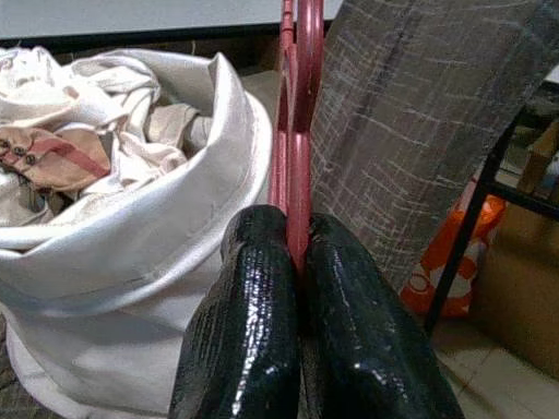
Tell me whether pixel 20,355 is closer to the camera than pixel 512,27.
No.
Tell me whether pixel 373,339 is closer to the camera than pixel 42,191.
Yes.
Tell me whether pixel 207,111 is closer to the camera than pixel 96,159.
No.
How long would a straight line from pixel 373,339 to pixel 165,307 be?
It's about 33.7cm.
Say how far pixel 20,355 is from pixel 207,111.
roughly 36.0cm
Less than 20cm from the camera: is that where pixel 165,307 is?
No.
